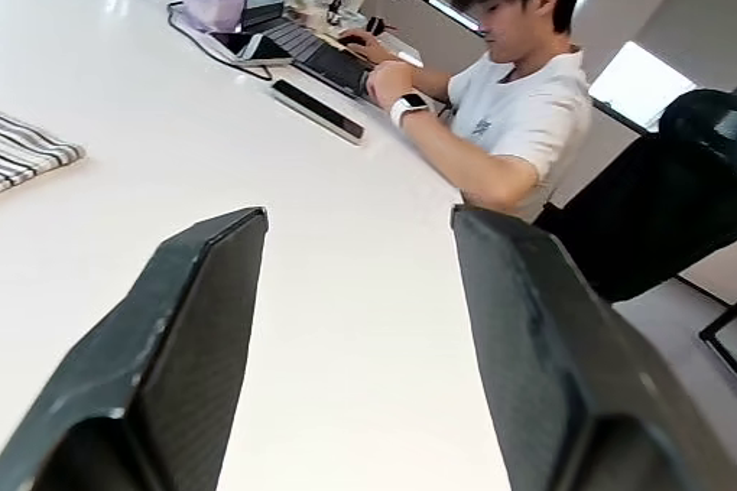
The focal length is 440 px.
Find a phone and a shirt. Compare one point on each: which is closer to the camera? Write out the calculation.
Phone: pixel (291, 96), depth ≈ 62.4 cm
Shirt: pixel (532, 117), depth ≈ 78.2 cm
Compare the depths: 62.4 < 78.2
Answer: phone
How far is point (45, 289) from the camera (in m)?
0.230
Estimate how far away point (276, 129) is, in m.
0.532
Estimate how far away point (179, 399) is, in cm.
5.9
